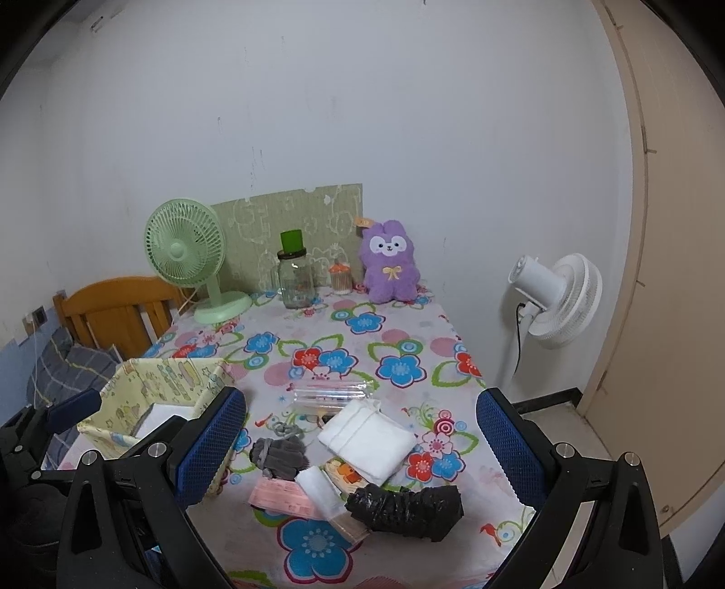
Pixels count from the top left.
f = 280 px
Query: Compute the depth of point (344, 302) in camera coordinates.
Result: From the lens, point (344, 302) is about 68.9 cm away.
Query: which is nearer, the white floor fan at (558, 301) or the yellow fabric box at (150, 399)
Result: Between the white floor fan at (558, 301) and the yellow fabric box at (150, 399), the one closer to the camera is the yellow fabric box.
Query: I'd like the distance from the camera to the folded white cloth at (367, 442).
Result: Relative to the camera, the folded white cloth at (367, 442) sits at a depth of 26.5 cm.
